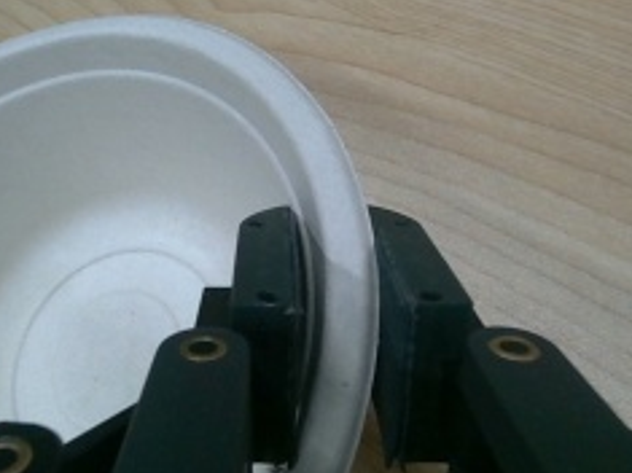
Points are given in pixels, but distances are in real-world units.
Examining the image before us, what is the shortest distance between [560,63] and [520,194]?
0.039 meters

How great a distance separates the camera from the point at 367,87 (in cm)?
16.2

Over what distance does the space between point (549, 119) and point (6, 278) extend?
0.472 feet

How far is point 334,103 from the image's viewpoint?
0.162m

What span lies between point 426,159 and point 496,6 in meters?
0.051

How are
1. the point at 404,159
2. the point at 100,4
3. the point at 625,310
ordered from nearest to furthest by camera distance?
the point at 625,310 < the point at 404,159 < the point at 100,4

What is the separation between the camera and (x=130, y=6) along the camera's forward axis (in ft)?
0.643

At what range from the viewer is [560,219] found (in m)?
0.136

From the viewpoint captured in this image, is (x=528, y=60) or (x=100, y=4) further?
(x=100, y=4)

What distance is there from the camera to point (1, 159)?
13.9 centimetres

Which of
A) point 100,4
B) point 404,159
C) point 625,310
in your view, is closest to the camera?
point 625,310

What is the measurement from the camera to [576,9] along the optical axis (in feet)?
0.515

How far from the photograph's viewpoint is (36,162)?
14.1 cm

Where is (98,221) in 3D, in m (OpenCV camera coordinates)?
(-0.057, -0.004, 0.150)

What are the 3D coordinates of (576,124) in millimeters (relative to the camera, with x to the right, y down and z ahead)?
(63, -27, 144)

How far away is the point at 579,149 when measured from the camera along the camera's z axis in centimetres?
14.2

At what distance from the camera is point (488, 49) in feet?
0.518

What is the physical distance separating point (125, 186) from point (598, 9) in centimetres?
13.1

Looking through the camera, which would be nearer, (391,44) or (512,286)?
(512,286)

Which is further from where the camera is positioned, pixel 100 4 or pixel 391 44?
pixel 100 4

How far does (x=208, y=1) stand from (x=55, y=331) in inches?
4.54

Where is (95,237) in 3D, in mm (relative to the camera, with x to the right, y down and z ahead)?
(-58, 0, 151)

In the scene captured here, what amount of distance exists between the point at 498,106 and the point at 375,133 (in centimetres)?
3.2
